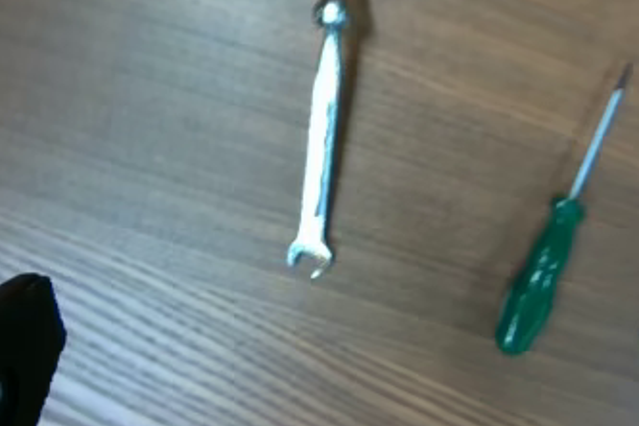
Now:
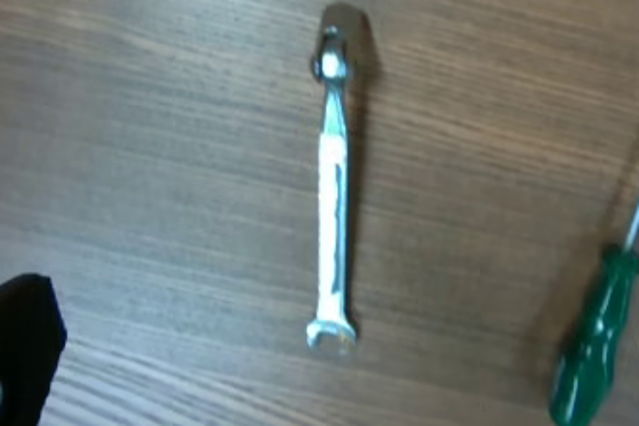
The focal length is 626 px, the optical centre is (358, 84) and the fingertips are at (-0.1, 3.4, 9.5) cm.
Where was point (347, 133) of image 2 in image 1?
[339, 78]
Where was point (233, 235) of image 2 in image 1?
[231, 161]
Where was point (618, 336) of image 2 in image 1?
[561, 271]
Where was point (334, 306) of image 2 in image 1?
[315, 230]
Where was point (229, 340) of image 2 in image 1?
[219, 254]
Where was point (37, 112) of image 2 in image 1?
[71, 40]
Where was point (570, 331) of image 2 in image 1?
[518, 268]
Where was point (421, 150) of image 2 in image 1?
[402, 100]
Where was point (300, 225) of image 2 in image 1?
[290, 156]
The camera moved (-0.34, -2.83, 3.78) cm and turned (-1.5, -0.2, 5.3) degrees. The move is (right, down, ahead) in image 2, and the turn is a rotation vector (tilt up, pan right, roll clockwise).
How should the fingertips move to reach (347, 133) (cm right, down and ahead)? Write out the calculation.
Same point in image 1: (339, 78)
Lens distortion: small
With the camera's turn undone = (339, 78) rotated by (1.5, 0.2, -5.3) degrees = (340, 63)
Parallax in y = 63 - 133 = -70 px
Pixels from centre = 63 - 84 = -21 px
Depth = (focal length * move down - pixels from centre * move ahead) / parallax = (626 * (-2.83) - (-21) * 3.78) / (-70) = (-1771.58 - (-79.38)) / (-70) = -1692.2 / (-70) = 24.2 cm
Right of the camera = (x - centre x) * depth / focal length = (347 - 358) * 24.2 / 626 = -0.4 cm
Down from the camera = (y - centre y) * depth / focal length = (133 - 84) * 24.2 / 626 = 1.9 cm
From the fingertips = (right, down, depth) - fingertips = (-0.4, 1.9, 24.2) - (-0.1, 3.4, 9.5) = (-0.3, -1.5, 14.7) cm
Between the fingers? no
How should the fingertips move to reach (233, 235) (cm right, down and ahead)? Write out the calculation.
Same point in image 1: (231, 161)
Lens distortion: small
With the camera's turn undone = (231, 161) rotated by (1.5, 0.2, -5.3) degrees = (241, 156)
Parallax in y = 156 - 235 = -79 px
Pixels from centre = 156 - 84 = 72 px
Depth = (focal length * move down - pixels from centre * move ahead) / parallax = (626 * (-2.83) - 72 * 3.78) / (-79) = (-1771.58 - 272.16) / (-79) = -2043.74 / (-79) = 25.9 cm
Right of the camera = (x - centre x) * depth / focal length = (233 - 358) * 25.9 / 626 = -5.2 cm
Down from the camera = (y - centre y) * depth / focal length = (235 - 84) * 25.9 / 626 = 6.2 cm
From the fingertips = (right, down, depth) - fingertips = (-5.2, 6.2, 25.9) - (-0.1, 3.4, 9.5) = (-5.1, 2.8, 16.4) cm
Between the fingers? no
